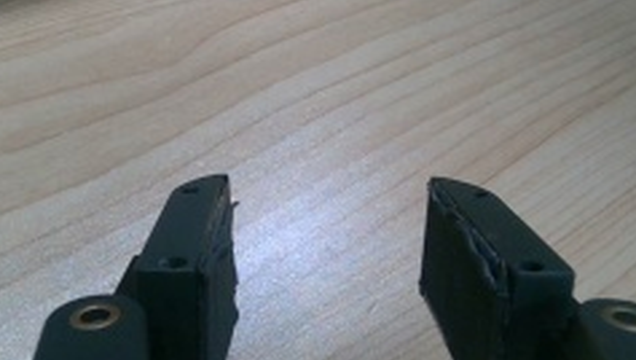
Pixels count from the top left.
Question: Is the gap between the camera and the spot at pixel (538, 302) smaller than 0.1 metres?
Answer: yes

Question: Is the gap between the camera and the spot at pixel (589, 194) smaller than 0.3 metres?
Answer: yes

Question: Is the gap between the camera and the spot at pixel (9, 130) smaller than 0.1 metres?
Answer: no

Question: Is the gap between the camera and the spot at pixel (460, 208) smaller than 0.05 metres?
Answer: no

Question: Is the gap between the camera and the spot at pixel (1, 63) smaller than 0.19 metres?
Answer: yes

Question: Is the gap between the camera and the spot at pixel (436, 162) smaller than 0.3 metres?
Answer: yes

